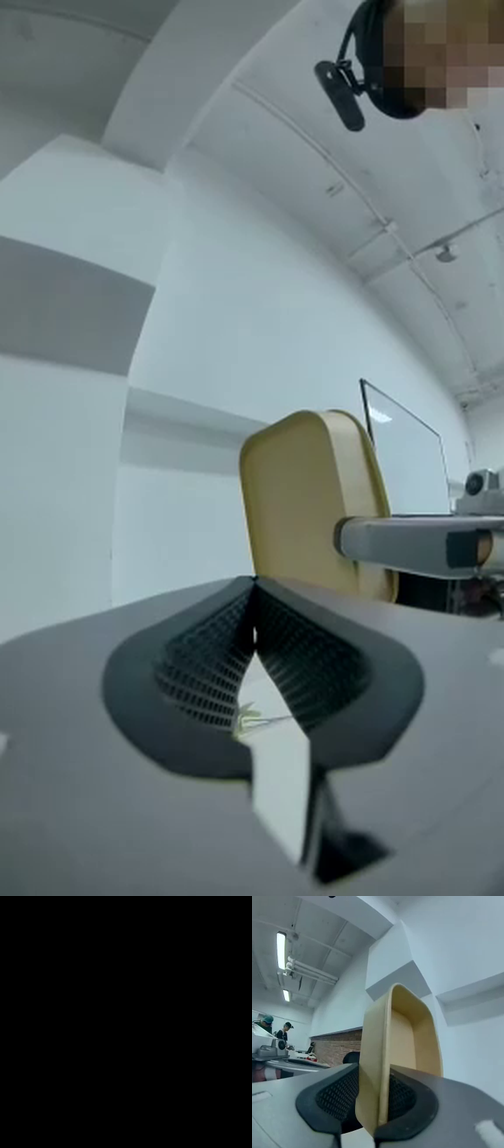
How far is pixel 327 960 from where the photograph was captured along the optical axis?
2.108 metres

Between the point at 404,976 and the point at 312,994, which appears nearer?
the point at 404,976

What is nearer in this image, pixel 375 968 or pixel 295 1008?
pixel 375 968

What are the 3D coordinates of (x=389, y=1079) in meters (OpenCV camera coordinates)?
(0.012, 0.055, 0.093)

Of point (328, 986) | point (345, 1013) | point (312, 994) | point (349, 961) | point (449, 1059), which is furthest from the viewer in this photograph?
point (312, 994)

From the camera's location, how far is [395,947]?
0.585 m

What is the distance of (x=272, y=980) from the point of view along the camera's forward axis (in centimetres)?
280.5

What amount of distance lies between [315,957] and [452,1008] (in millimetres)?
3061

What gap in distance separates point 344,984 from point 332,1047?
1.357m

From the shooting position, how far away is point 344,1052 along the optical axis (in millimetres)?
1574

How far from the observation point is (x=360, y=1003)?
4.033 feet

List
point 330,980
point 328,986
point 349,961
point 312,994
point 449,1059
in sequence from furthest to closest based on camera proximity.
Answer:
point 312,994 → point 328,986 → point 330,980 → point 349,961 → point 449,1059

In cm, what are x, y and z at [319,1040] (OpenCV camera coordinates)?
(-204.4, 68.1, 325.7)

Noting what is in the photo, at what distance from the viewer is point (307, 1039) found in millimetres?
4565

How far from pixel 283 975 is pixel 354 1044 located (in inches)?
116.31

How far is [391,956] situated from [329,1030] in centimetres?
187.9

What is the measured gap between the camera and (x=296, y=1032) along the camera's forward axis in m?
4.343

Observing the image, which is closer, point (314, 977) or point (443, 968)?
point (443, 968)

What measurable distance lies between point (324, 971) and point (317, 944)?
0.808 metres

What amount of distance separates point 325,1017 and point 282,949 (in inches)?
78.36

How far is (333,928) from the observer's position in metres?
1.435

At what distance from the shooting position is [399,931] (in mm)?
581

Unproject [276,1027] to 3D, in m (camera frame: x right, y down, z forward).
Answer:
(-4.914, 0.380, 3.691)
